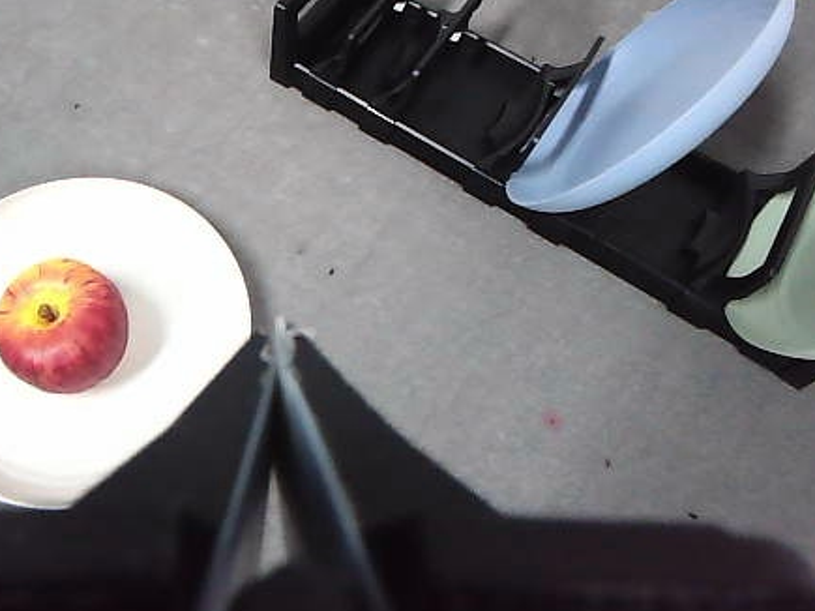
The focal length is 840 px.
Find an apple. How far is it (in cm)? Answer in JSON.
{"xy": [60, 321], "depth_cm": 44.6}
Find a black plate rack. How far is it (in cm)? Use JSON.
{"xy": [643, 237], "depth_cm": 56.7}
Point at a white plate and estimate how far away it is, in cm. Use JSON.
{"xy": [32, 447], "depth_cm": 47.1}
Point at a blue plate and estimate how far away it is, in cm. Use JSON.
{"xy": [669, 85], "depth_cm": 50.8}
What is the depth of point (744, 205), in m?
0.559
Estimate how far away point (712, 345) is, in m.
0.537
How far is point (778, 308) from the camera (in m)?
0.494
